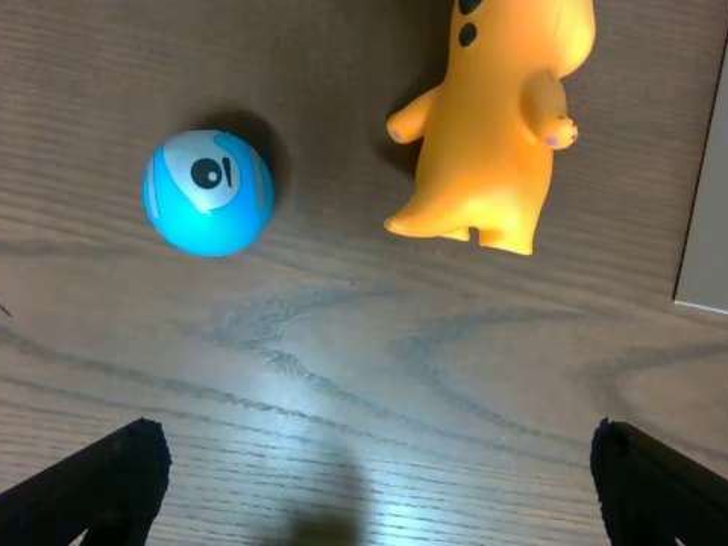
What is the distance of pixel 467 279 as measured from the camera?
10.80 inches

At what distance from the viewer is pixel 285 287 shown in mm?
272

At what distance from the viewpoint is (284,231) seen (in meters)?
0.27

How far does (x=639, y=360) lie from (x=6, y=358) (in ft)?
1.16

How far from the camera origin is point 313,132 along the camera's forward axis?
0.872 feet

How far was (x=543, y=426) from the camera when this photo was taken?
0.926 feet

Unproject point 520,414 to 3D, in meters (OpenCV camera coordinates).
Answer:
(0.091, 0.082, 0.281)

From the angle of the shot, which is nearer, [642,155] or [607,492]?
[607,492]

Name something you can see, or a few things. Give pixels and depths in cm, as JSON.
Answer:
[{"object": "blue ball", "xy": [208, 191], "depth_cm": 20.9}, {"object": "yellow toy", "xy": [493, 129], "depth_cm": 20.7}]

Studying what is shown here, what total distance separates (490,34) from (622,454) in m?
0.18

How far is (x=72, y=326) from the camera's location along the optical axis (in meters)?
0.27

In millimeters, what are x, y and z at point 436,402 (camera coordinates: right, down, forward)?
(41, 74, 279)

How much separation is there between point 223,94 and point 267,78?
0.082 feet

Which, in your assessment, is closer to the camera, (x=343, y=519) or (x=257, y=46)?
(x=257, y=46)

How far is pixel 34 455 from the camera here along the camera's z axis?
275 mm

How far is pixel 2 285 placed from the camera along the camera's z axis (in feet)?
0.88

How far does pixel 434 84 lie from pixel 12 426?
0.30 m
